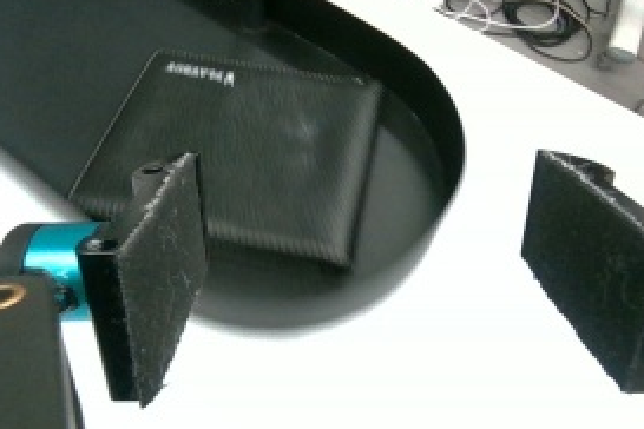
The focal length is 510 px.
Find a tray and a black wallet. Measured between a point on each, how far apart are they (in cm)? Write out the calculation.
Tray: at (411, 189), depth ≈ 22.2 cm
Black wallet: at (239, 154), depth ≈ 21.4 cm
Difference across the image ≈ 7.4 cm
Depth difference = 22.2 - 21.4 = 0.8 cm
Straight-line distance = √(difference across the image² + depth difference²) = √(7.4² + 0.8²) = 7.4 cm
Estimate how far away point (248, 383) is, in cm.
17.9
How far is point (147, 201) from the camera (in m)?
0.087
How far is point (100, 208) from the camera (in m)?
0.191
